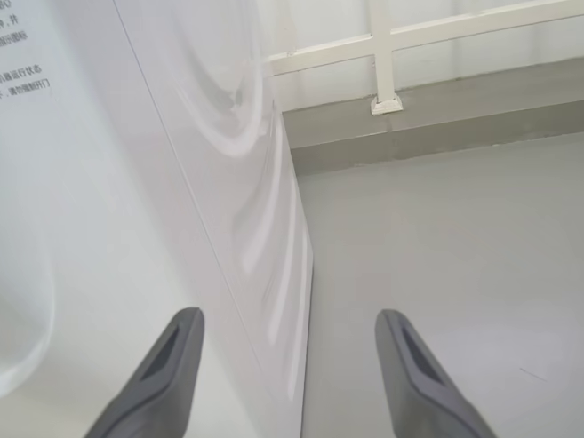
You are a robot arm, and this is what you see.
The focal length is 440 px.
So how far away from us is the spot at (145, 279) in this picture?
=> It's about 262 mm away.
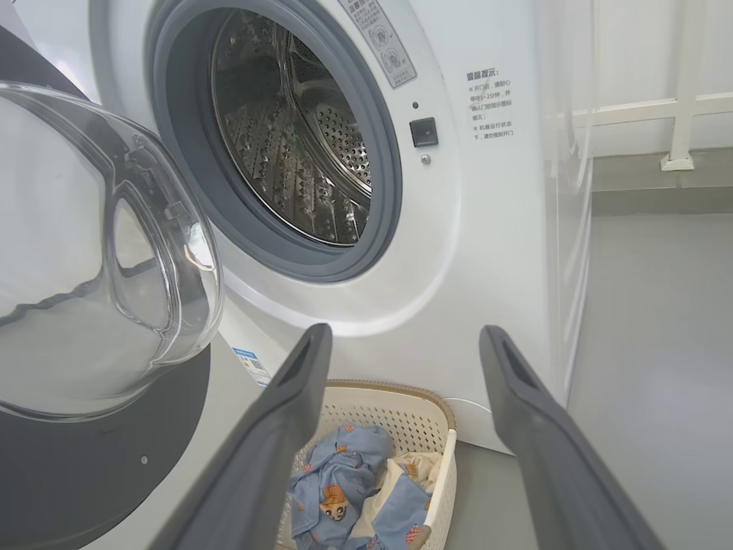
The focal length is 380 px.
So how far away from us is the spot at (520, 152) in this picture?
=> It's about 274 mm away.
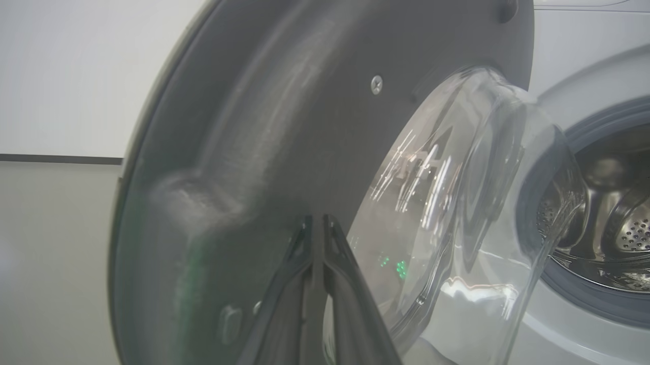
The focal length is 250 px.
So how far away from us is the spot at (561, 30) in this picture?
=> It's about 308 mm away.
